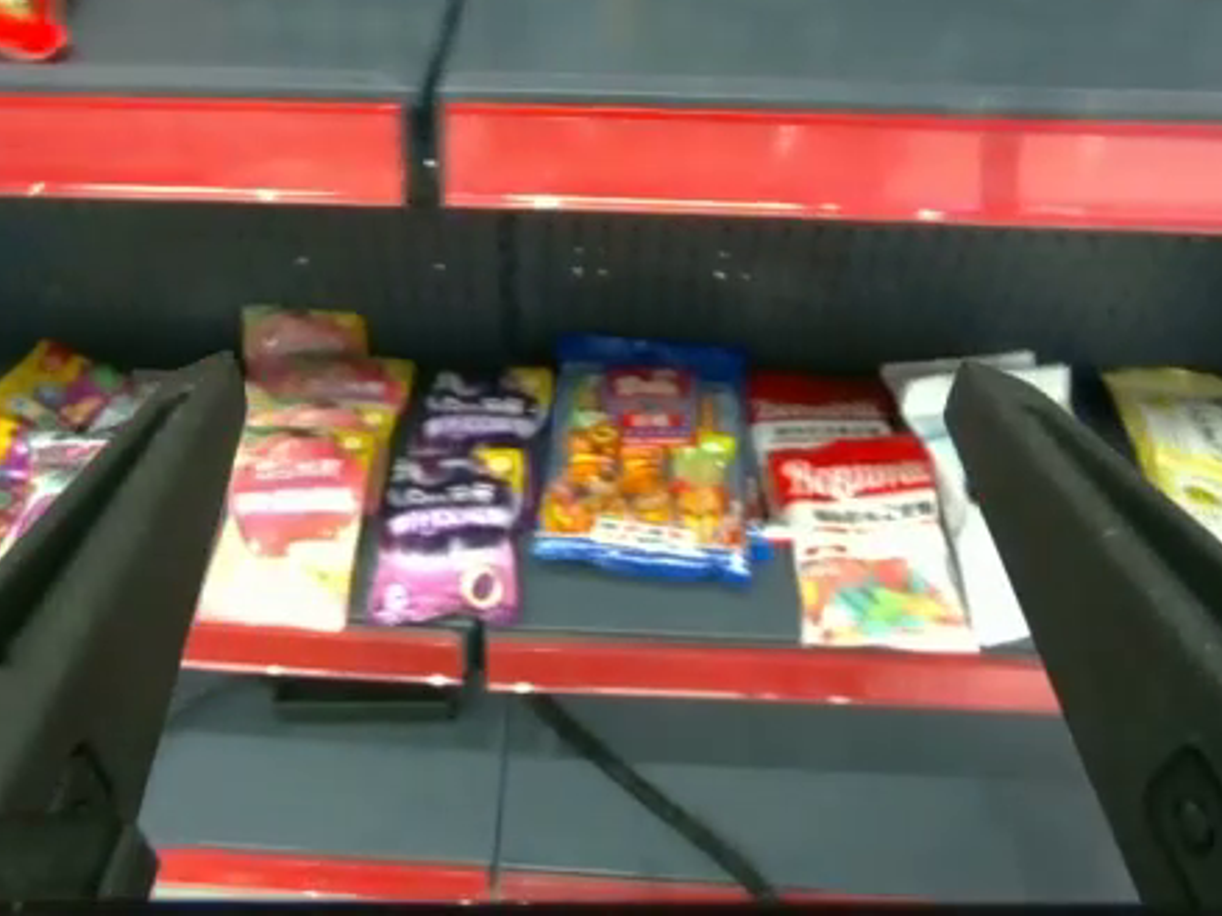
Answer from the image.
Quick one: is the snack packets under 8 centimetres wide? Answer yes or no.
Answer: No
If I'm looking through this camera, how far away is the snack packets?
Answer: 71.5 centimetres
